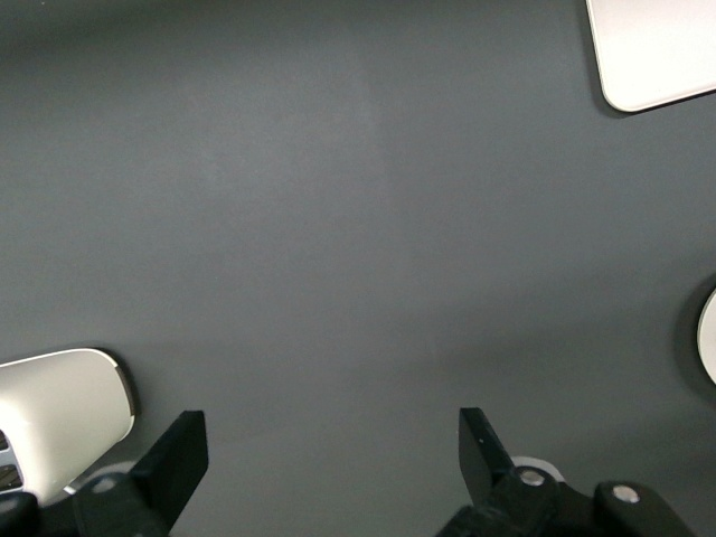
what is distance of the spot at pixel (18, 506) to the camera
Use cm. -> 9.8 cm
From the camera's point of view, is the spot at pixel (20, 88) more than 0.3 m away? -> Yes
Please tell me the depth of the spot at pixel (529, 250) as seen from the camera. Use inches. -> 21.3 in
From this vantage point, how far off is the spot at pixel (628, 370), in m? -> 0.559 m
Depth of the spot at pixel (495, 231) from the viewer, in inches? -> 21.2 in
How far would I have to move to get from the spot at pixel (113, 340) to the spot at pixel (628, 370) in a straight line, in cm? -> 67.8 cm
